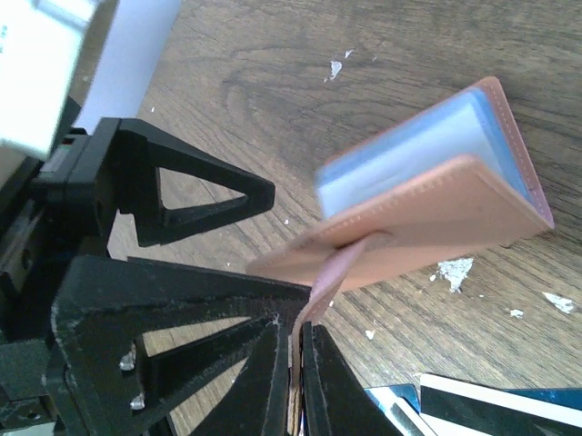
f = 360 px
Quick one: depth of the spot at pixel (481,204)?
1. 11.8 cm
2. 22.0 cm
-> 1. 11.8 cm
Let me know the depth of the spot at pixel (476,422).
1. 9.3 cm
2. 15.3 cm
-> 2. 15.3 cm
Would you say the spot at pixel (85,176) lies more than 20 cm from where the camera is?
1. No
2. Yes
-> 1. No
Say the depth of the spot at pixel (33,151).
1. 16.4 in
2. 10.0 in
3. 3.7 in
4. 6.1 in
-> 3. 3.7 in
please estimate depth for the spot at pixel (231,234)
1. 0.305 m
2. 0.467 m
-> 1. 0.305 m
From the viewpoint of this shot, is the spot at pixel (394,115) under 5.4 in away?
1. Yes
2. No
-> 2. No
